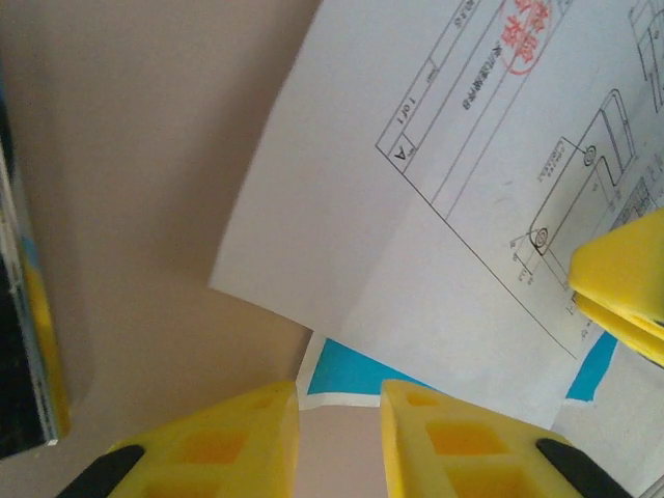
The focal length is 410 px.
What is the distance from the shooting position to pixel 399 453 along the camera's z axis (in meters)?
0.069

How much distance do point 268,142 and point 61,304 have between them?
46mm

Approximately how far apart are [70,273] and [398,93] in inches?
3.00

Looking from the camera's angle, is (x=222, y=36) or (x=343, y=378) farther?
(x=343, y=378)

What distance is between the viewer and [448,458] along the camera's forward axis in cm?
6.0

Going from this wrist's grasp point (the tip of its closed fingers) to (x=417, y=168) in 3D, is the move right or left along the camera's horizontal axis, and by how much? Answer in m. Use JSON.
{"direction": "right", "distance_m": 0.020}

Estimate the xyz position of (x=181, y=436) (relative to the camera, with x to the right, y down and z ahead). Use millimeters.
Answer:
(-25, 31, 68)

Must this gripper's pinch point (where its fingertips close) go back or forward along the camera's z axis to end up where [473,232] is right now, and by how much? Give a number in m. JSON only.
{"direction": "forward", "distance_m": 0.029}

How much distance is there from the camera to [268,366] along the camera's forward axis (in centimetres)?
9.7

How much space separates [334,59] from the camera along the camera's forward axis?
3.24 inches

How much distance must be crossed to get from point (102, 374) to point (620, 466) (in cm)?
38.5

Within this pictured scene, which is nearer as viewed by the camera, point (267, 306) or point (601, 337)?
point (267, 306)

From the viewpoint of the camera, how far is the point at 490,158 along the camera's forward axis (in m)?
0.118

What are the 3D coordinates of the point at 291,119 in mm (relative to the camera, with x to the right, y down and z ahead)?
(-8, -26, 81)

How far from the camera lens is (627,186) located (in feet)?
0.565

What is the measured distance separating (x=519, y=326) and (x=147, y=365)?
0.426 ft

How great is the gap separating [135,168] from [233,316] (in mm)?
36

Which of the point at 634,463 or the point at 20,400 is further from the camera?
the point at 634,463

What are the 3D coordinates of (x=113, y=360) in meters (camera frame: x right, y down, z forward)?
(-0.041, 0.021, 0.076)

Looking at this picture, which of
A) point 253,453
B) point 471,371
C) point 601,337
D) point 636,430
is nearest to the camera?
point 253,453

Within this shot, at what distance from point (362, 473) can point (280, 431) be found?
75mm

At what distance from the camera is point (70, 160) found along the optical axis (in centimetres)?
6.3

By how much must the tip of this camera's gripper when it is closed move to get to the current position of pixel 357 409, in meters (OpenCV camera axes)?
(0.006, 0.013, 0.026)

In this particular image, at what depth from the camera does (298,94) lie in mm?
80

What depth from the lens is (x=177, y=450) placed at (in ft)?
0.209

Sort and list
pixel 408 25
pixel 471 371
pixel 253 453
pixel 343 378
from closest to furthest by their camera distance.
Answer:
pixel 253 453, pixel 408 25, pixel 343 378, pixel 471 371

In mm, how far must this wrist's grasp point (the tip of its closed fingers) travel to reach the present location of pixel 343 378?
19
